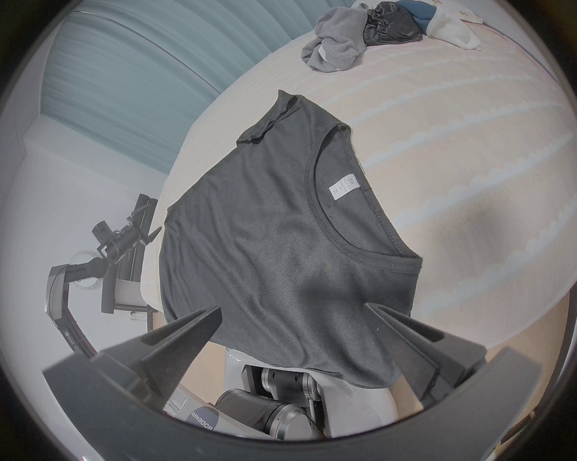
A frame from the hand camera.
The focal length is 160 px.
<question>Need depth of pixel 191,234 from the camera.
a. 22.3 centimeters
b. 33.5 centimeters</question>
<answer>b</answer>
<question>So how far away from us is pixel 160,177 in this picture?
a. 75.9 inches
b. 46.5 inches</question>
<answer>a</answer>
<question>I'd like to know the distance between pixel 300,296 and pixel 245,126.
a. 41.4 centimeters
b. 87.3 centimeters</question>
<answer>a</answer>
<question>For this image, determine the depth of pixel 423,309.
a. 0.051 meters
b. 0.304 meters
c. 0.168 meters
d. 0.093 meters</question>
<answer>d</answer>
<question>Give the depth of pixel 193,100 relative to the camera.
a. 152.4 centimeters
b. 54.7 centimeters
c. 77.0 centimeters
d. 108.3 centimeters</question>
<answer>d</answer>
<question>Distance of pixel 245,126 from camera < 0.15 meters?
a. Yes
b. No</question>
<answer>b</answer>
